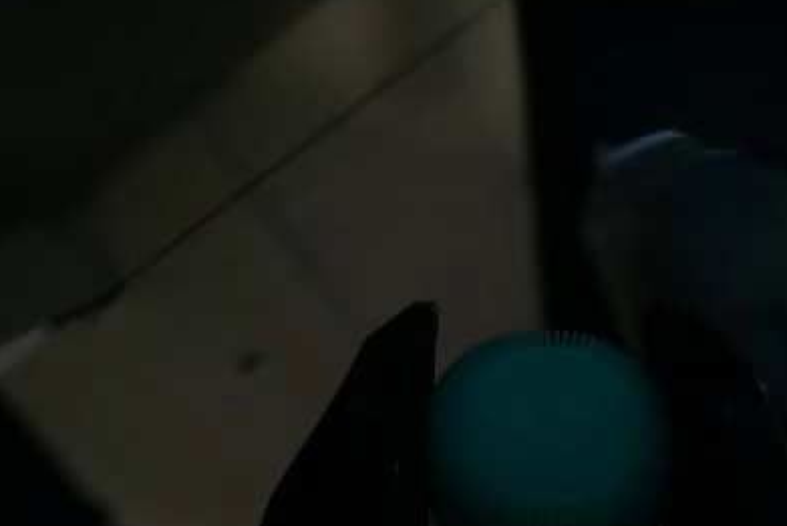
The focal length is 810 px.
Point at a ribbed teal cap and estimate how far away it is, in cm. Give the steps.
Pixel: (548, 430)
Edges: (431, 467), (665, 467)
Apparent size = 665 - 431 = 234 px
Actual size: about 2.4 cm
Distance from the camera = focal length * actual size / apparent size = 810 * 2.4 / 234 = 8.3 cm
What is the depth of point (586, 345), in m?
0.090
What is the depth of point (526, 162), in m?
0.615
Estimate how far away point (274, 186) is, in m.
0.633
